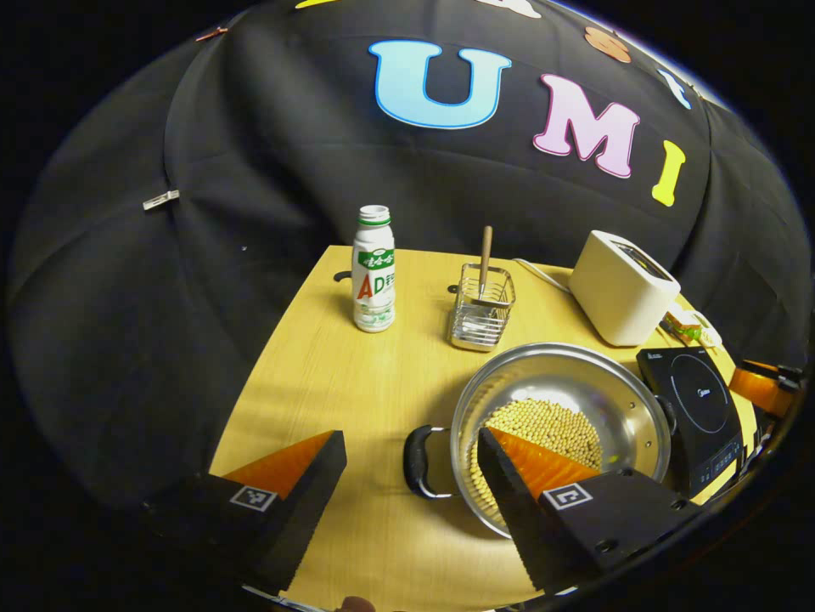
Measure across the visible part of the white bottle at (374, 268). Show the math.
Physical span ≈ 5.3 cm
Edges: (351, 268), (394, 268)
Span in pixels = 394 - 351 = 43 px
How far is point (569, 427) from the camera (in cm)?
27.2
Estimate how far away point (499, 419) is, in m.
0.282
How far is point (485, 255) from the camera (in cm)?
39.8
